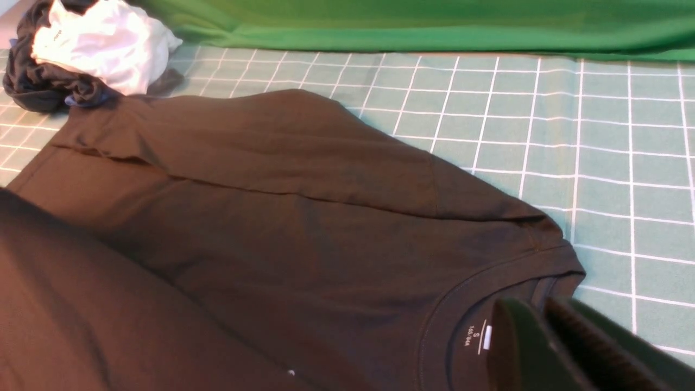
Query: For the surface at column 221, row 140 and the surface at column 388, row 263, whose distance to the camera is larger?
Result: The surface at column 221, row 140.
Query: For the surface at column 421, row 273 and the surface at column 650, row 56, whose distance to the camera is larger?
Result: The surface at column 650, row 56.
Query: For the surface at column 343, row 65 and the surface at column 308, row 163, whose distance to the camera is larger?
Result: The surface at column 343, row 65.
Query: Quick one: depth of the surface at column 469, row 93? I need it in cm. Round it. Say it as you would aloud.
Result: Fifty-nine centimetres.
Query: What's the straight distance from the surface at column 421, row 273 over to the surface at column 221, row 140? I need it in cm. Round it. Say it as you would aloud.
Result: Thirty-two centimetres.
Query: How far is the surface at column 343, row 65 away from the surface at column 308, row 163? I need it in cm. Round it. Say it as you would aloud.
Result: Nineteen centimetres.
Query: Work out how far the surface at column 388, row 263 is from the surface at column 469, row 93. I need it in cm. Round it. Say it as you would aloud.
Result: Twenty-five centimetres.
